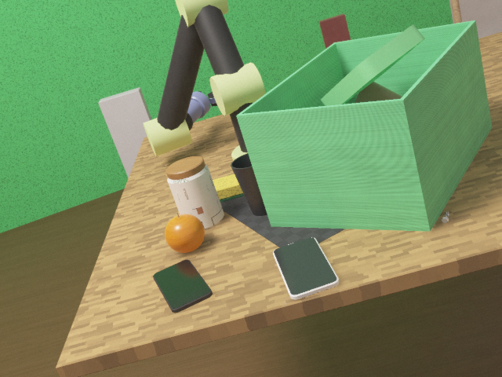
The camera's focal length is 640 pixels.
Q1. Between the spot at 300,126 and the jar at 194,190, which is at greater depth?
A1. jar at 194,190

Q2. the camera and the spot at 42,156 less than 290 cm apart?
A2. No.

Q3. Find the distance between the tray at 373,67 and the camera. (Unit: centimeters) Just the number.
A3. 109.1

Q4. Check if the spot at 209,350 is closer to camera than the spot at 465,261.
A4. No.

Q5. The spot at 457,91 is how far from the camera (centimeters)? Just the number.
A5. 112.1

Q6. The jar at 194,190 from the spot at 481,73, distance (centimeters)? Just the number.
A6. 59.6

Q7. checking depth order, the spot at 481,73 or the phone at 305,269 nearer the camera?
A7. phone at 305,269

Q8. Compute the depth of the spot at 298,215 in camera coordinates. (Unit: centimeters) Just the number.
A8. 113.4

